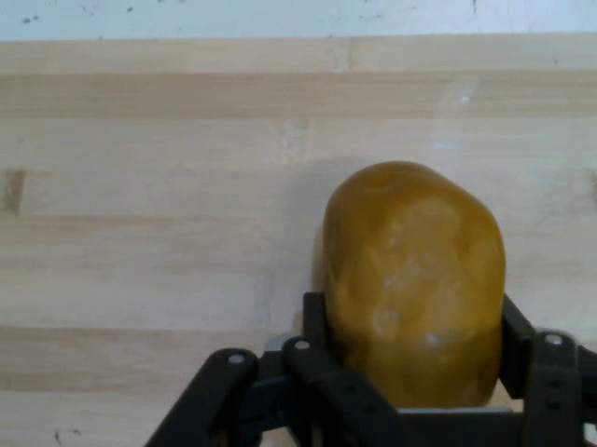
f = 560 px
Q1. What is the distance between the camera and the potato at (414, 270)?
(A) 24 cm (B) 15 cm (C) 39 cm
A1. B

Q2. Depth reading at the spot at (485, 311)?
(A) 22 cm (B) 15 cm
A2. B

Q3. Let me know the depth of the board at (148, 186).
(A) 82 cm (B) 45 cm (C) 25 cm (D) 148 cm
A3. C

Q4. Checking: how far is the spot at (566, 173) from my camera right now?
(A) 15 cm (B) 6 cm (C) 24 cm (D) 10 cm
A4. C

Q5. Estimate the camera's range to the spot at (572, 15).
(A) 28 cm (B) 13 cm
A5. A

